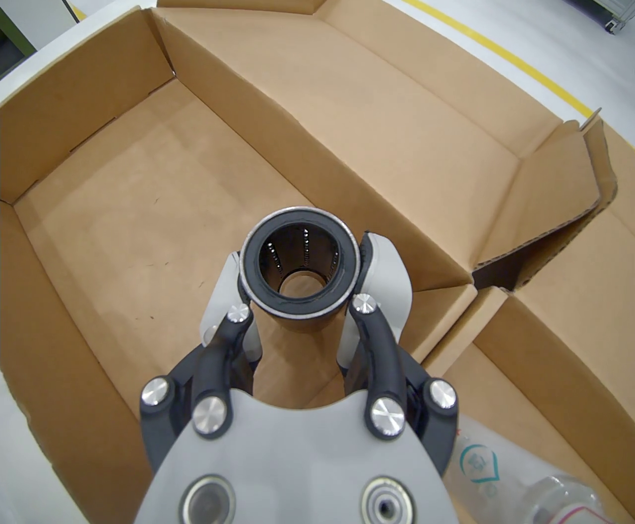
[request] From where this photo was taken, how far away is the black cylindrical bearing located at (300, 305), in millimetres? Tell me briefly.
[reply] The black cylindrical bearing located at (300, 305) appears at a camera distance of 97 mm.
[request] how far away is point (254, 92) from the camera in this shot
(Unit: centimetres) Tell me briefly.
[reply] The camera is separated from point (254, 92) by 15.0 cm.
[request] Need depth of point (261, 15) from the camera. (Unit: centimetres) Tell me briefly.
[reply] Point (261, 15) is at a depth of 22.5 cm.
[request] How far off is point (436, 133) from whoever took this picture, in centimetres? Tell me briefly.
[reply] Point (436, 133) is at a depth of 18.8 cm.
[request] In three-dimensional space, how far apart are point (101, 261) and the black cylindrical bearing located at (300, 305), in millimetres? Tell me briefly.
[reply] The estimated distance from the black cylindrical bearing located at (300, 305) to point (101, 261) is 188 mm.
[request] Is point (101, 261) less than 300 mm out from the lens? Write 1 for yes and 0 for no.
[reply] 1
